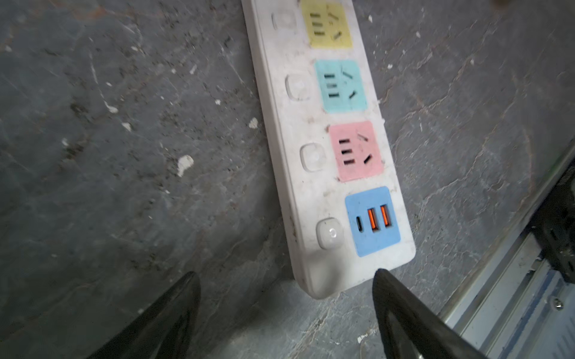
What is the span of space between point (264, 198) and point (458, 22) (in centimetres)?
29.6

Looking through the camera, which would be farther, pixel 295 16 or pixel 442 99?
pixel 442 99

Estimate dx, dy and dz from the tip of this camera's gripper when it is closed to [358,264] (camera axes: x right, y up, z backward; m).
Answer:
(0.042, -0.001, -0.023)

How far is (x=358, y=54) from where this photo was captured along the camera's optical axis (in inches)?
5.64

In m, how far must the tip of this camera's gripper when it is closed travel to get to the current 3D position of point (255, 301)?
0.046

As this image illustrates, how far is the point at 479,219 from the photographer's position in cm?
19.4

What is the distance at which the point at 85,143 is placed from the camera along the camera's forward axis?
4.49 inches

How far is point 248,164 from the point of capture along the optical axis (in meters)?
0.139

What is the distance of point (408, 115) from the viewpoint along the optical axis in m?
0.188

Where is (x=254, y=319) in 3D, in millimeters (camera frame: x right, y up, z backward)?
(-21, -87, -125)

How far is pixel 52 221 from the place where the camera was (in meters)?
0.105

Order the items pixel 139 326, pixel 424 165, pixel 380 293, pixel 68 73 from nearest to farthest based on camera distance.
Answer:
pixel 139 326, pixel 380 293, pixel 68 73, pixel 424 165

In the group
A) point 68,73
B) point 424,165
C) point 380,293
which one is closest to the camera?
point 380,293

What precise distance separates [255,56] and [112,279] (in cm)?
14.8

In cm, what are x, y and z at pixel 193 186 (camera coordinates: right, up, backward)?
(-6.0, -1.0, -12.7)

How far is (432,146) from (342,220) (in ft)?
0.449

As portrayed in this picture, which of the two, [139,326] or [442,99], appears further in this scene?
[442,99]

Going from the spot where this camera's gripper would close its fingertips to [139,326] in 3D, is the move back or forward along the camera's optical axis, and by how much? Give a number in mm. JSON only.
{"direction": "back", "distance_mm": 28}

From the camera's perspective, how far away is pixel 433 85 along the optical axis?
20.5 centimetres

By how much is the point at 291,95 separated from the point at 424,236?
0.158 meters

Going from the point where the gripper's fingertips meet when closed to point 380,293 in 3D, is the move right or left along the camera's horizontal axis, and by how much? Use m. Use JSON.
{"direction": "right", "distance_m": 0.041}

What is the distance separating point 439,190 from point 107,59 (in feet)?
0.887

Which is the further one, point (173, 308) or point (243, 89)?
point (243, 89)

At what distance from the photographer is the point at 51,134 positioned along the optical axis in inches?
4.35

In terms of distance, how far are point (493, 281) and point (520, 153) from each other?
14.3 centimetres

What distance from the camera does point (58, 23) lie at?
0.391 ft

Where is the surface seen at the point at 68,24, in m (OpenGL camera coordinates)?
(-0.132, 0.081, -0.121)
